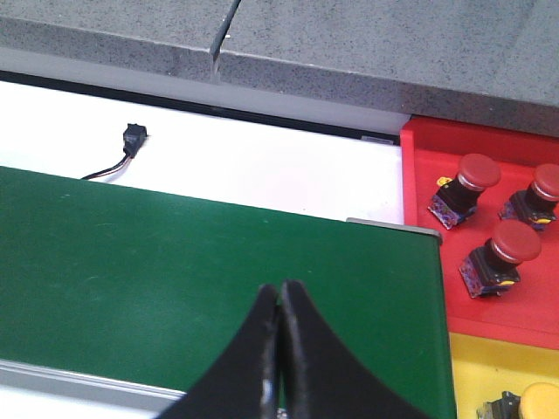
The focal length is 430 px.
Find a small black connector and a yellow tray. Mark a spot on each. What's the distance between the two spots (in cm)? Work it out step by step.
Small black connector: pixel (134, 135), depth ~ 47.5 cm
Yellow tray: pixel (490, 367), depth ~ 35.6 cm
Offset in the image plane ~ 39.1 cm
Depth offset = 47.5 - 35.6 = 11.9 cm
Straight-line distance = sqrt(offset in the image plane**2 + depth offset**2) = sqrt(39.1**2 + 11.9**2) = 40.9 cm
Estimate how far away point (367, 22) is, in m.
0.501
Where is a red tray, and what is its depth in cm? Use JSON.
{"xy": [522, 316], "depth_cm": 38.6}
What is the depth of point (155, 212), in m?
0.344
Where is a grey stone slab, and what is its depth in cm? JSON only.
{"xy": [458, 60], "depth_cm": 46.5}
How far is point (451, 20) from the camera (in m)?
0.518
